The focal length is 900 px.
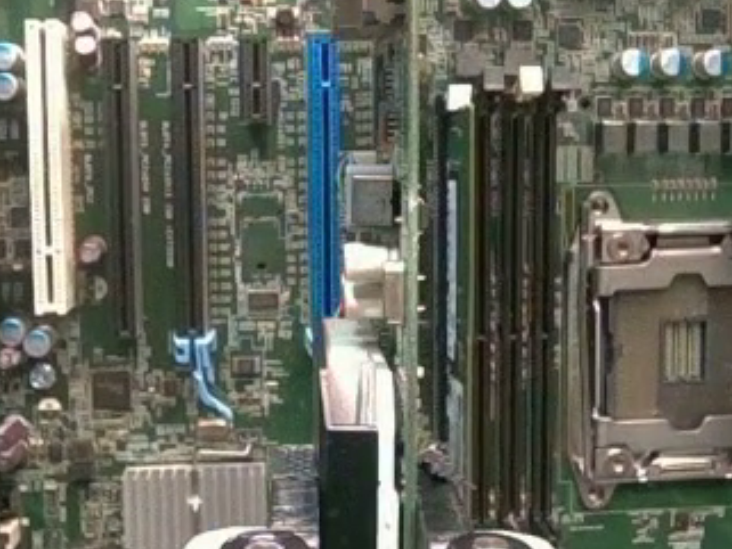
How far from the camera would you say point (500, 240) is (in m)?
0.283

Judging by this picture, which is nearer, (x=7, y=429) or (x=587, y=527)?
(x=7, y=429)

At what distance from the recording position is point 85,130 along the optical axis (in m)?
0.265

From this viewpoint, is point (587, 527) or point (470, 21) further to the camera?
point (587, 527)

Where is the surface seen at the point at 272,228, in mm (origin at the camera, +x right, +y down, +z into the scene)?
(-29, -14, 277)

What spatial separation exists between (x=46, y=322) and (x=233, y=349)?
0.190ft

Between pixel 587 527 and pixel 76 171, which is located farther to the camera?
pixel 587 527

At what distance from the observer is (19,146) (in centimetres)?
26.4

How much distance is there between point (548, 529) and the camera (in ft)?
0.978

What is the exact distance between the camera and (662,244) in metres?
0.289

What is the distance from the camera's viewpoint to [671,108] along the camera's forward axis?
0.284m

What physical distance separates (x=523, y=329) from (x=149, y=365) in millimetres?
118

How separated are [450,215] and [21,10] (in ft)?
0.469

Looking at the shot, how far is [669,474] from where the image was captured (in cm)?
30.0

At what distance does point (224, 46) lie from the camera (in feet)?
0.875

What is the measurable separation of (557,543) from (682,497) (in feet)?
0.148

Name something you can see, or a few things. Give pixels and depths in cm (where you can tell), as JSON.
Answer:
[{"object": "gpu", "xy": [352, 474]}, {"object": "motherboard", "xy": [240, 249], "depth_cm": 27.7}]

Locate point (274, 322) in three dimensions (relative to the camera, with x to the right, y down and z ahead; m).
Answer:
(-0.029, 0.015, 0.282)
